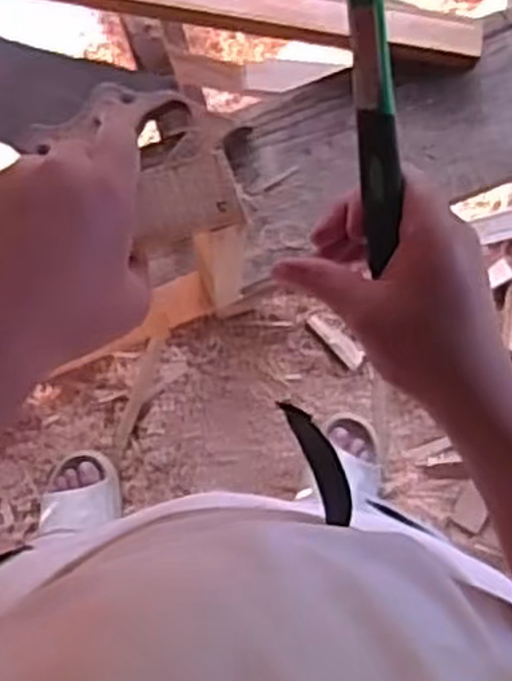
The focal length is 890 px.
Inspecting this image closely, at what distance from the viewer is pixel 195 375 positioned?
1.42 meters

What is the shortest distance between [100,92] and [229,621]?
58.3 centimetres

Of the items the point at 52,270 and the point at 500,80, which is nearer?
the point at 52,270

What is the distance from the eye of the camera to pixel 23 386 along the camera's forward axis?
421 mm

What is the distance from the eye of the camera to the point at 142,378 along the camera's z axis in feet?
4.60

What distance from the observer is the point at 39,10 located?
1.20m

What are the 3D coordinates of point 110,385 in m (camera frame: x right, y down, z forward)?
(-0.225, 0.070, 1.398)

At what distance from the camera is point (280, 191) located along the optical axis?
823 mm

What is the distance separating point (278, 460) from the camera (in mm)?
1446

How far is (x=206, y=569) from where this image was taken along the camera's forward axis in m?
0.38

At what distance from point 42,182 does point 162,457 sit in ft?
3.29

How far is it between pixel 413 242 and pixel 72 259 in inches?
6.71

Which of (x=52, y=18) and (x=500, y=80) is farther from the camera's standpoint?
(x=52, y=18)

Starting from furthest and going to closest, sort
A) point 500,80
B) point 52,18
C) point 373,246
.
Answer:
1. point 52,18
2. point 500,80
3. point 373,246

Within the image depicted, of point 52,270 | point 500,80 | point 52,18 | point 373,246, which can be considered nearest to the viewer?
point 52,270

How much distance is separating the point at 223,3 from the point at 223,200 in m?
0.39

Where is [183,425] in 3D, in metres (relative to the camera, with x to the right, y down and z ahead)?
(-0.113, 0.135, 1.422)

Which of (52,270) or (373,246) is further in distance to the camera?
(373,246)

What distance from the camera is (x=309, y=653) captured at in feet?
1.06

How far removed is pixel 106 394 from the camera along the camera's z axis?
139.9 cm

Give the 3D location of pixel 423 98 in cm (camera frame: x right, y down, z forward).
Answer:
(15.8, -22.8, 83.4)

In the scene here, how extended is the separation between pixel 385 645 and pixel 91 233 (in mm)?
236

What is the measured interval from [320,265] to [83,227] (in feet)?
0.41
